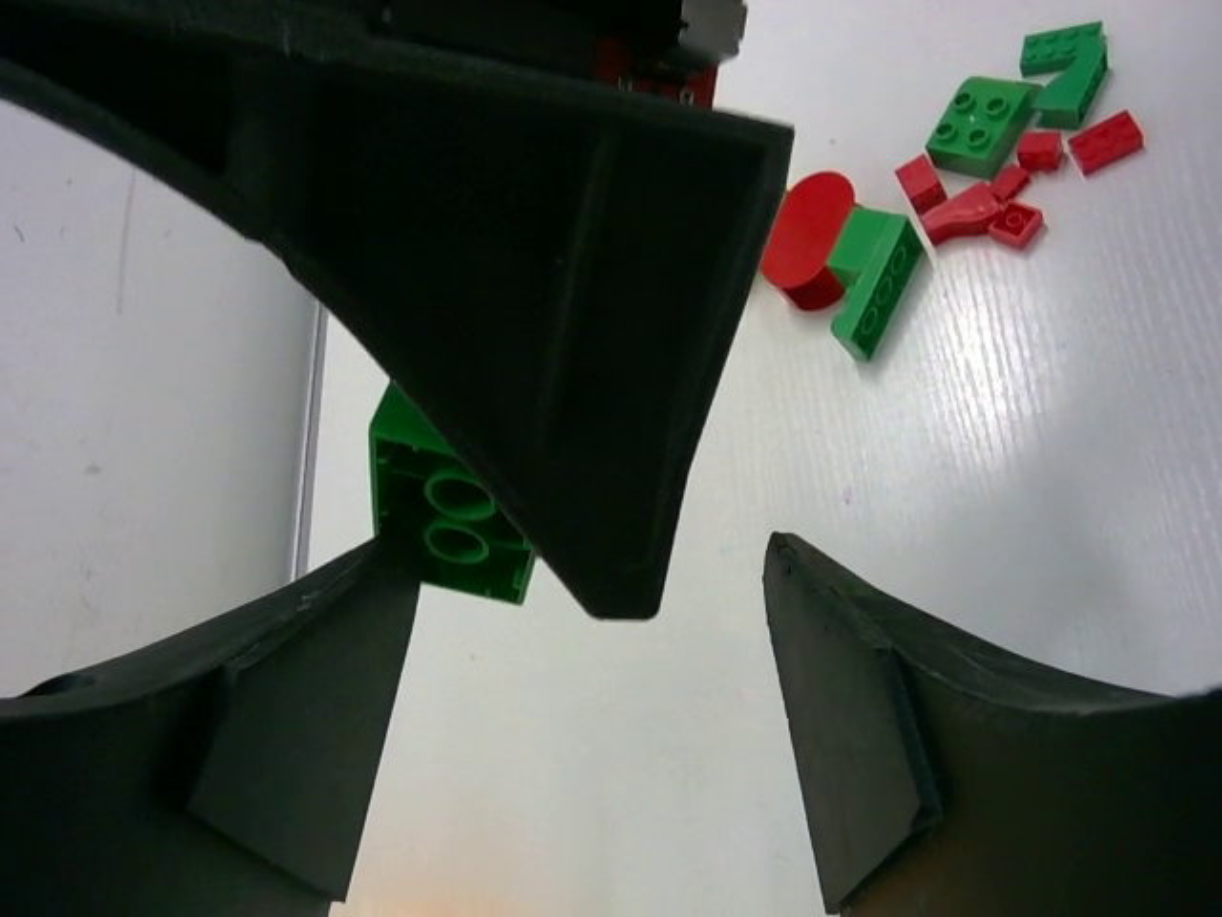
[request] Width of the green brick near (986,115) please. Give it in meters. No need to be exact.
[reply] 0.03 m
